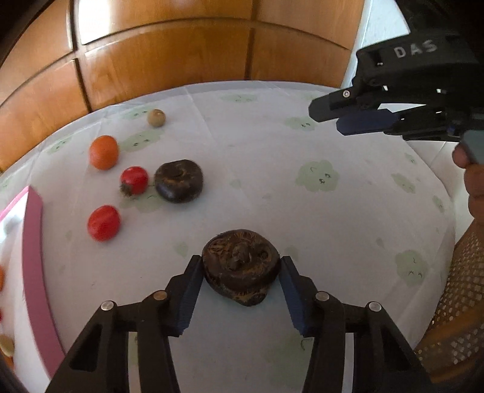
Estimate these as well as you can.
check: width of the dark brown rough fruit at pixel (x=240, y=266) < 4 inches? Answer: yes
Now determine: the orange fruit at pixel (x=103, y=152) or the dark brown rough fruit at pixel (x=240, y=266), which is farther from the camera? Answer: the orange fruit
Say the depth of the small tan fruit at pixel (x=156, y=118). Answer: 8.1 inches
